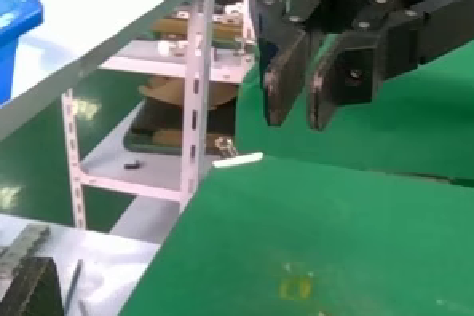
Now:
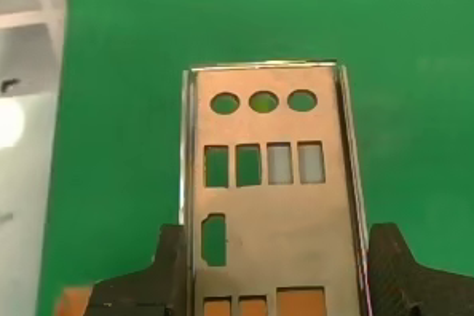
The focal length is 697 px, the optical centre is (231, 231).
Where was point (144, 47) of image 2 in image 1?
[237, 228]
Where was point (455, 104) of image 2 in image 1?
out of view
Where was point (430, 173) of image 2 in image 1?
out of view
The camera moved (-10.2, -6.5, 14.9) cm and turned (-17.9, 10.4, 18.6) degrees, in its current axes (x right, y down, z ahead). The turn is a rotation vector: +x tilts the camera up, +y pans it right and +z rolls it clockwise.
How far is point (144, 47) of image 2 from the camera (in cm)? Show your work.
Same point in image 1: (237, 228)
Lens distortion: small
Corrected for the turn = (237, 228) rotated by (17.9, -10.4, -18.6) degrees = (69, 24)
Disparity in x = 69 − 144 = -75 px
Pixels from centre = 69 − 231 = -162 px
Depth = (focal length × move right − pixels from centre × move ahead) ÷ disparity = (697 × (-10.2) − (-162) × 14.9) ÷ (-75) = (-7109.4 − (-2413.8)) ÷ (-75) = -4695.6 ÷ (-75) = 62.6 cm
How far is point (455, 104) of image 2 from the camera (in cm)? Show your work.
Same point in image 1: out of view, so can't triangulate
Estimated depth ≈ 55.8 cm
